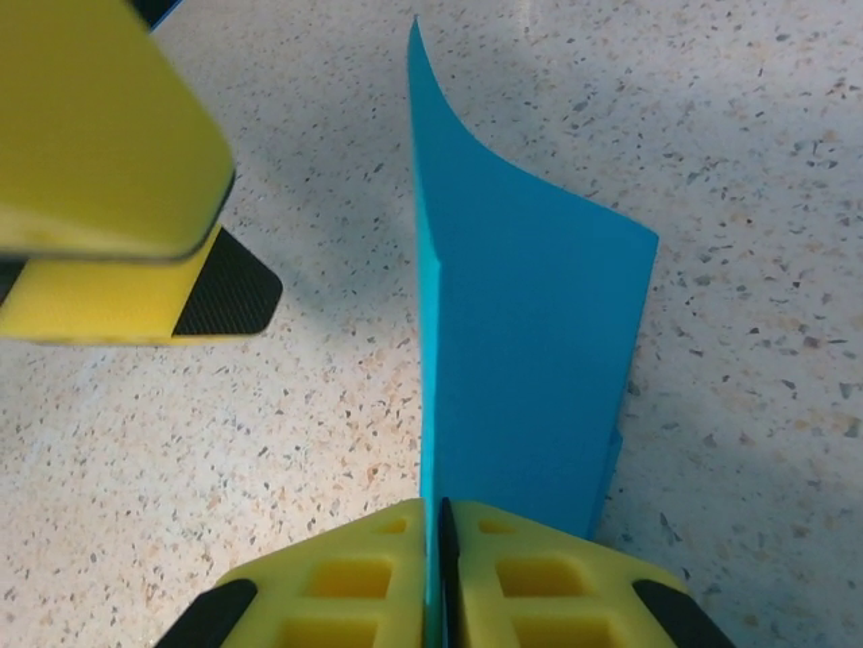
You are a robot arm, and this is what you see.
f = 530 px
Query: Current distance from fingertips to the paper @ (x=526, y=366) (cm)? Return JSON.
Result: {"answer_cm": 5.8}
